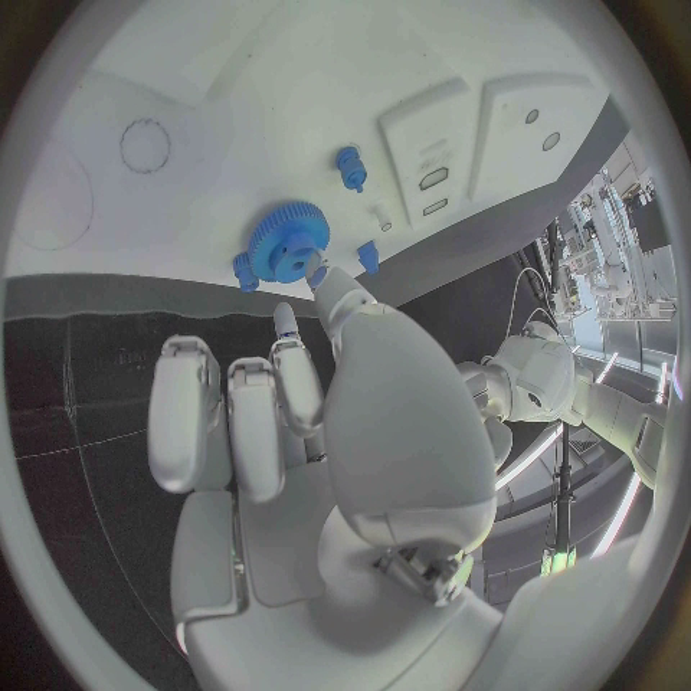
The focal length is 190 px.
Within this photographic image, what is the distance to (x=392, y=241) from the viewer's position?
0.206 m

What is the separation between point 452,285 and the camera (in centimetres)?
56.9

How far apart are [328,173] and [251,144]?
4.8 centimetres

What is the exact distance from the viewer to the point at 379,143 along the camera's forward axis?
3.38 inches

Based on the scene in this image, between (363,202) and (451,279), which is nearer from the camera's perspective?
(363,202)

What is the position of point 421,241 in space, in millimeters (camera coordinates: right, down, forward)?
(106, -108, 225)

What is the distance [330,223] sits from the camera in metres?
0.145

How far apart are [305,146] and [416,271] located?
317 millimetres

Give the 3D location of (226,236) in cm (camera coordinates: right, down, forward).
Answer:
(-7.7, -5.9, 11.1)

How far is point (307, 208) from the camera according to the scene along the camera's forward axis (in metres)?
0.112

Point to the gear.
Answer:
(284, 242)

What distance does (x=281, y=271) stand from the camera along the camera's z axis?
4.91 inches

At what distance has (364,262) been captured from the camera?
0.194 m

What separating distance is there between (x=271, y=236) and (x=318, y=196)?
0.038 m

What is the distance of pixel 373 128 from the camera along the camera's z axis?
0.253ft

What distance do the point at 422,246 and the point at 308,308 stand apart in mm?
208

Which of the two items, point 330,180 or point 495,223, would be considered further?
point 495,223

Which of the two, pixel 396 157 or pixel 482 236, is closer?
pixel 396 157
